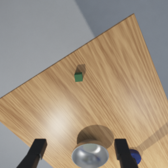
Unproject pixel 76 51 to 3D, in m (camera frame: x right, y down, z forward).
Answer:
(-0.020, -0.092, 0.338)

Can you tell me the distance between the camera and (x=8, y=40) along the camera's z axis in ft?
4.066

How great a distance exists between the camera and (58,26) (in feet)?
3.828

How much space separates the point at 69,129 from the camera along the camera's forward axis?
452 millimetres

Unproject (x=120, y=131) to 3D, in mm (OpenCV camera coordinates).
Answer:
(145, 186, 449)

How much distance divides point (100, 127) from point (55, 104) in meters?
0.188

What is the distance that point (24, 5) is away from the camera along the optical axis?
1.112m

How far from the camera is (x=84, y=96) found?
39.4cm

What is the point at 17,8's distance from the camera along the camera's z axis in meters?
1.126

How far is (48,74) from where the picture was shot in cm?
36.7

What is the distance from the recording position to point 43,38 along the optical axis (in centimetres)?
121.8

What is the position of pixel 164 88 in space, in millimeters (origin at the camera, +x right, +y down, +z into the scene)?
(992, 51, 1379)

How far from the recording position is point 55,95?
1.296 feet
